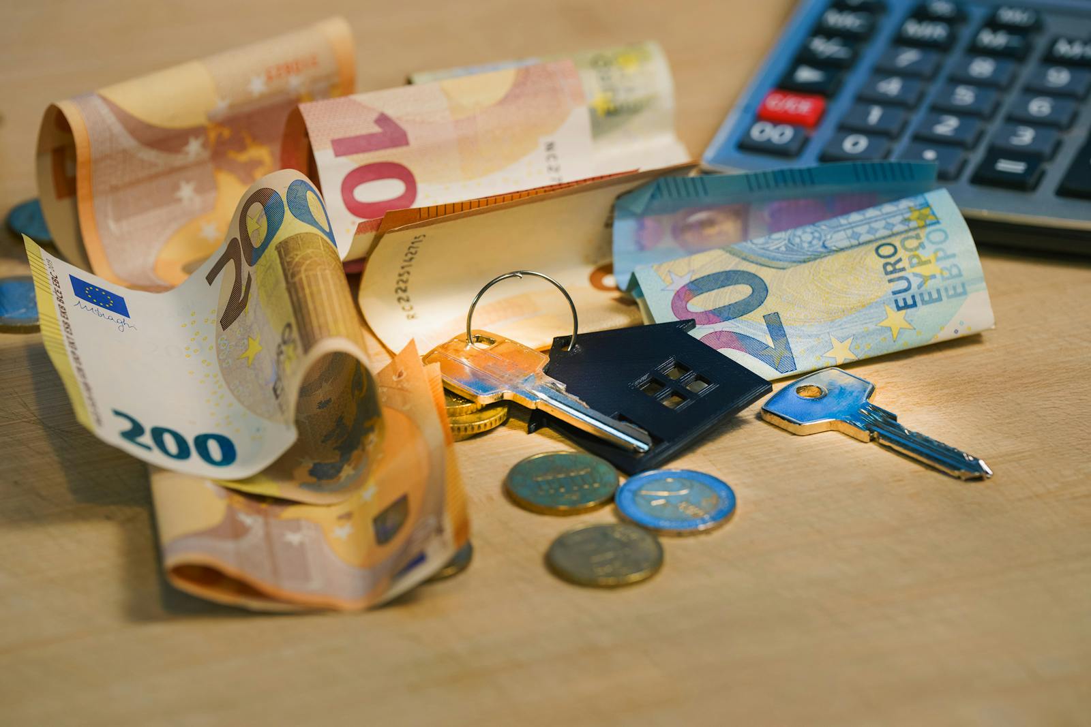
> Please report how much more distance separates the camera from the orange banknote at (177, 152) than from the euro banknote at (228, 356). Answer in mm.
82
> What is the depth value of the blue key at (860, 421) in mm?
376
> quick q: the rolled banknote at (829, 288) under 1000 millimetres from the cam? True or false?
true
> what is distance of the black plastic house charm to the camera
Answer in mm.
390
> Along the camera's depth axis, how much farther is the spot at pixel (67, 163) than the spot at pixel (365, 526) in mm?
109
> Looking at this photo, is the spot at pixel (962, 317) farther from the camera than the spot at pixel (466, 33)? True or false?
false
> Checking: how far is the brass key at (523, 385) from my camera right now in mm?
388
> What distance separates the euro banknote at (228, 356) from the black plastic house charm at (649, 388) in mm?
96
